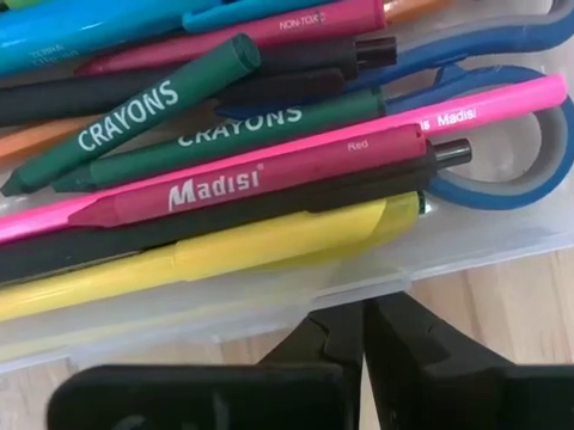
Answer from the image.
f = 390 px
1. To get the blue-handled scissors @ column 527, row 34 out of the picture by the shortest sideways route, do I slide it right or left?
right
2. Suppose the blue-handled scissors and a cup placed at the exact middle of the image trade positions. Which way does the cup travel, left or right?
right
